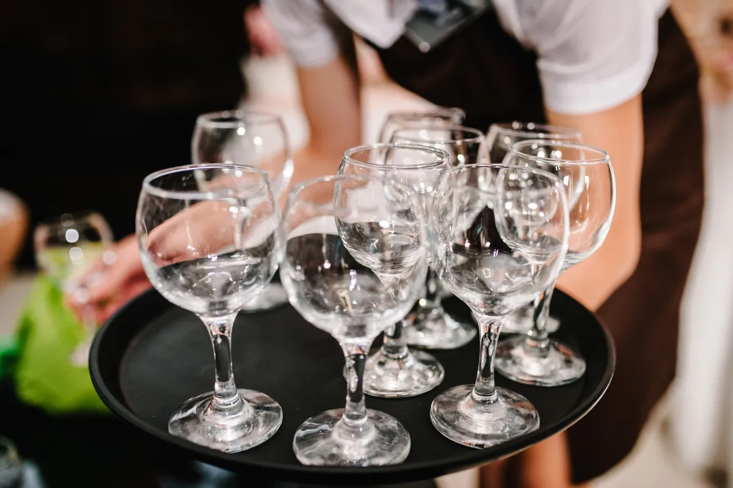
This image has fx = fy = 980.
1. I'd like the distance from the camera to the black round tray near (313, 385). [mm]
643 mm
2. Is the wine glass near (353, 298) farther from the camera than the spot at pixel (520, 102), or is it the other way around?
the spot at pixel (520, 102)
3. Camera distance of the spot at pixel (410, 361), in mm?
664 mm
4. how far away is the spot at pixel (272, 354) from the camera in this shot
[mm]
679 mm
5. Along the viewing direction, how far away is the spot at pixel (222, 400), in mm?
604 mm
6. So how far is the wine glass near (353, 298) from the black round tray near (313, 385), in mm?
89 mm
